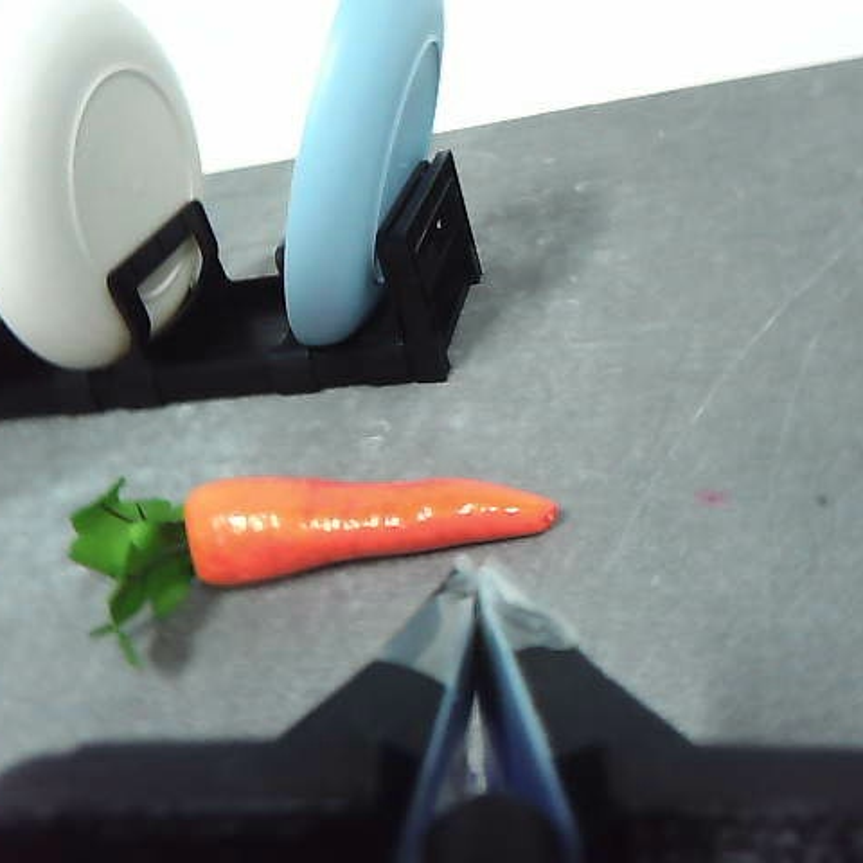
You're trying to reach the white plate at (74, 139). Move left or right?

left

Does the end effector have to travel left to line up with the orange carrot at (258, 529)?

yes

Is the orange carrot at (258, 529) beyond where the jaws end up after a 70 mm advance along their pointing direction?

yes

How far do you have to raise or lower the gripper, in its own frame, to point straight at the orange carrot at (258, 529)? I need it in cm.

down by 7.2 cm

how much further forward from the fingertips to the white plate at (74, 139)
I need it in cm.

28.8 cm

